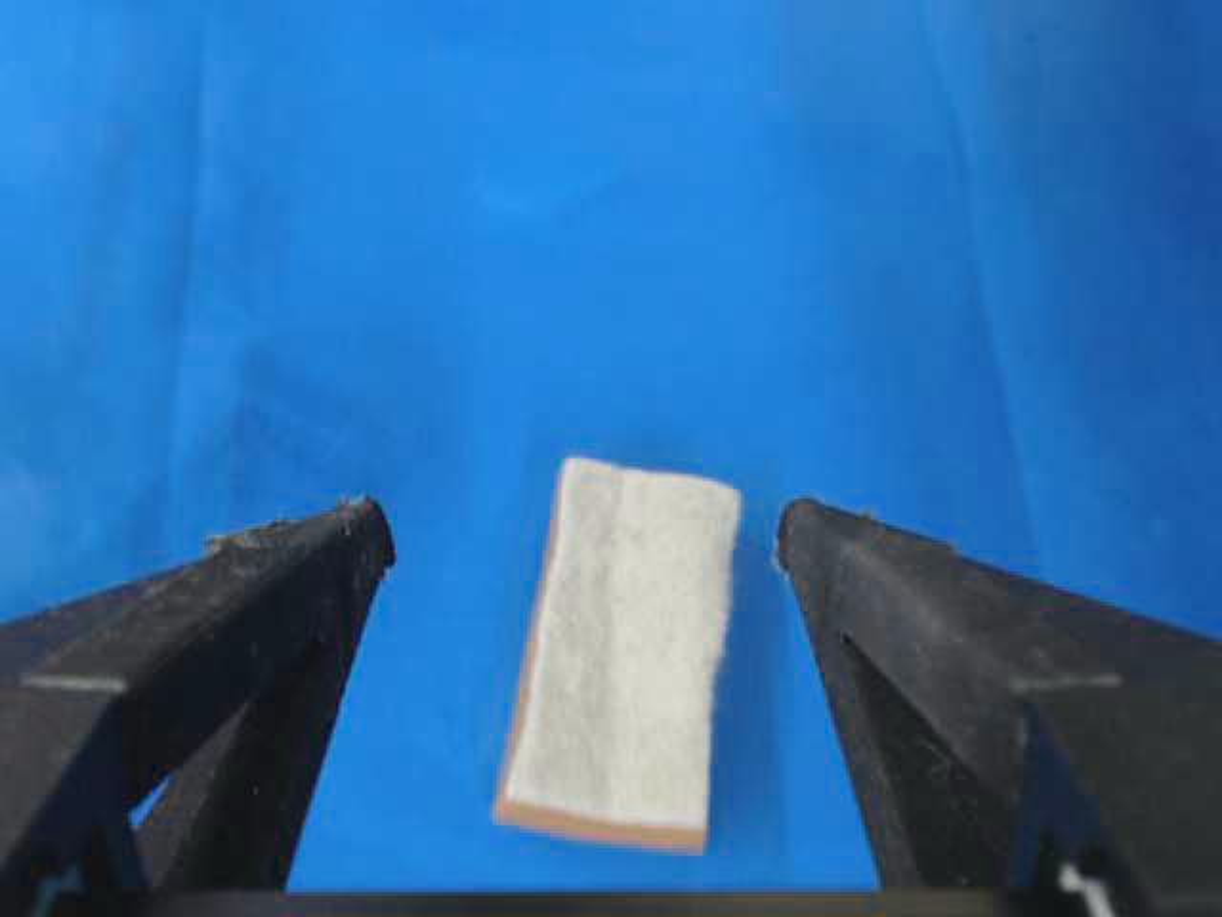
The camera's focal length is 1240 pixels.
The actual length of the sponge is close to 110 mm.
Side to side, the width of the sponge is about 55 mm.
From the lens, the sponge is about 355 mm away.
